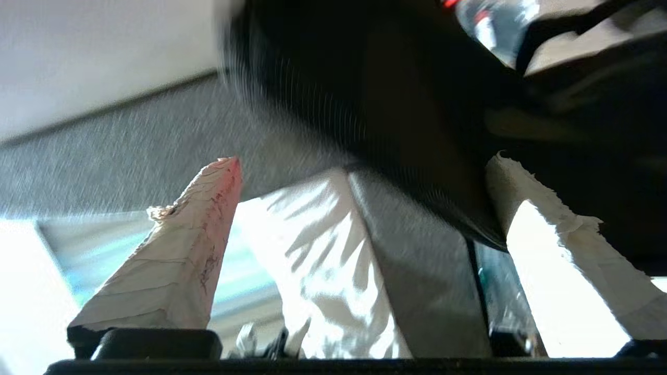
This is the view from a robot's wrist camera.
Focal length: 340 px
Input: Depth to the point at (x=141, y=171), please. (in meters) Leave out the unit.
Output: 0.725
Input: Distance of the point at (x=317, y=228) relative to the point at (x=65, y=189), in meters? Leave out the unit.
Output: 0.573
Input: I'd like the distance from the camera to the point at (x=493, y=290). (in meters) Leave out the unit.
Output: 0.726
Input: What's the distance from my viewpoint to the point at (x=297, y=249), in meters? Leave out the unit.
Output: 0.810
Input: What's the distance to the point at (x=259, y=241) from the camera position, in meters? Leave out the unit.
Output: 0.812
